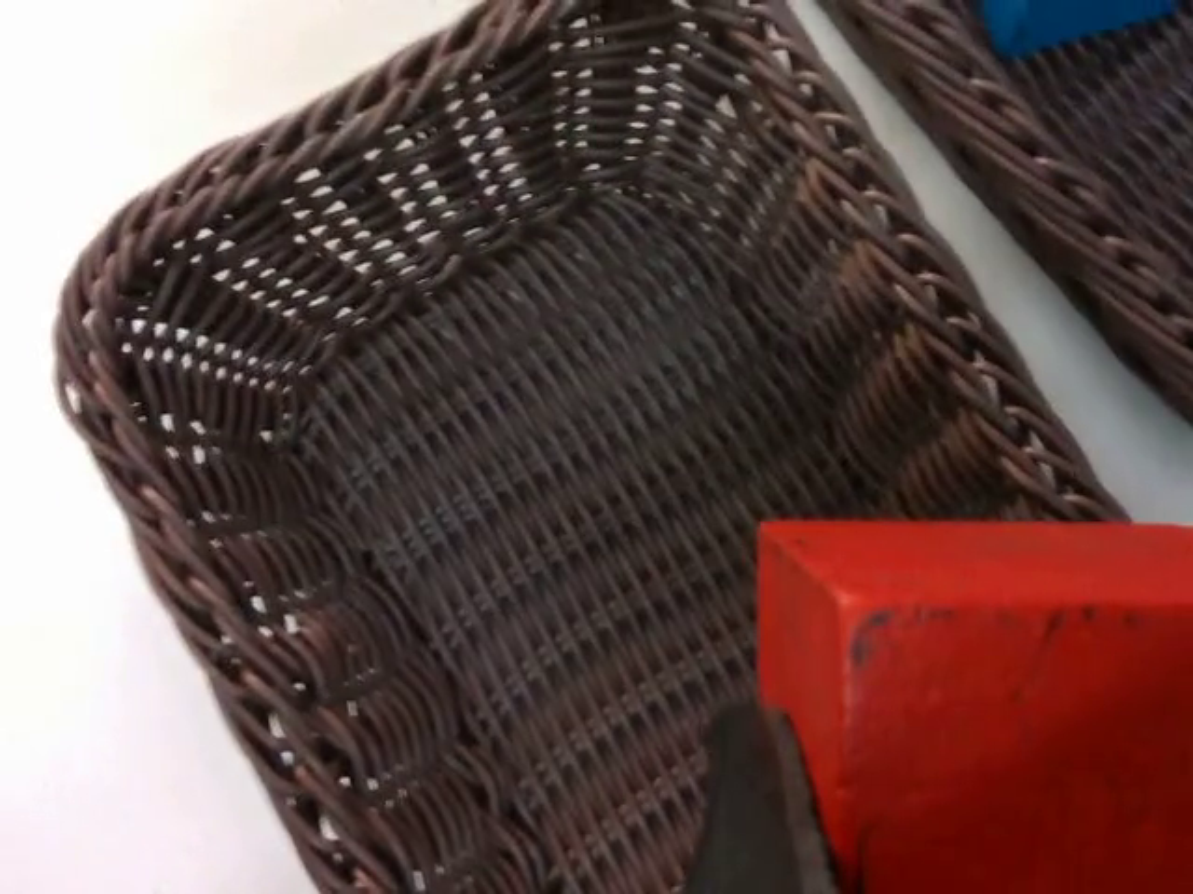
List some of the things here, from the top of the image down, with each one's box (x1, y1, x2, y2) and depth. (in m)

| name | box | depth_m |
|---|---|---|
| brown wicker basket | [56, 0, 1120, 894] | 0.309 |
| brown wicker basket | [826, 0, 1193, 419] | 0.316 |

